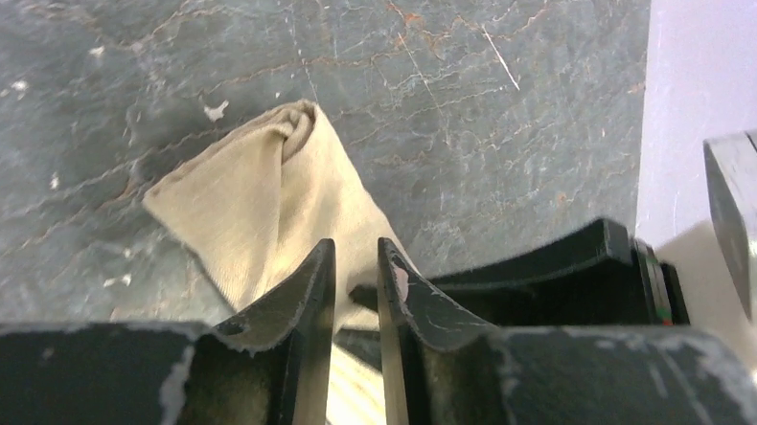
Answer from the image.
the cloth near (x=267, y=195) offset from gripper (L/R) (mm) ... left: 36
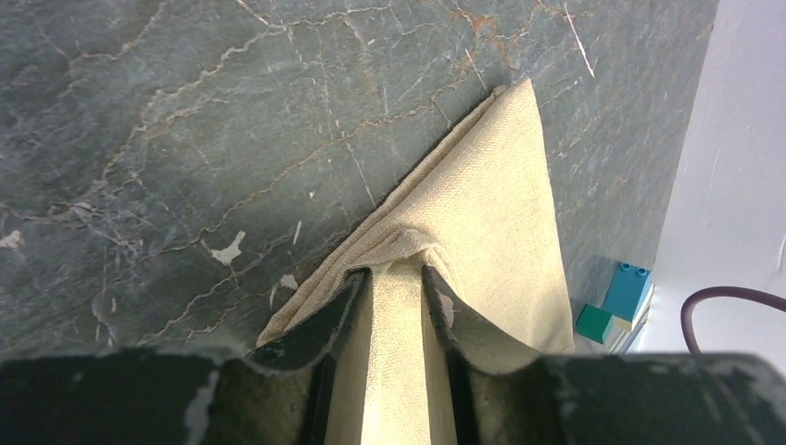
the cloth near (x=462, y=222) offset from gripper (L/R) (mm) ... right: 32
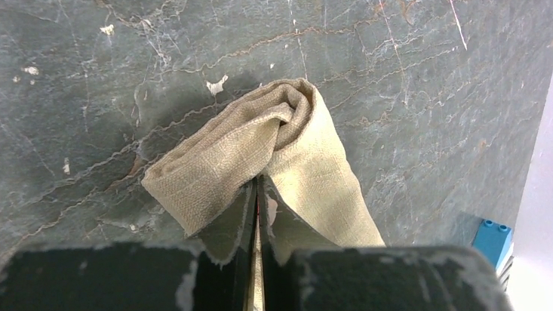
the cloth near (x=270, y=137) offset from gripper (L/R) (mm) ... right: 6
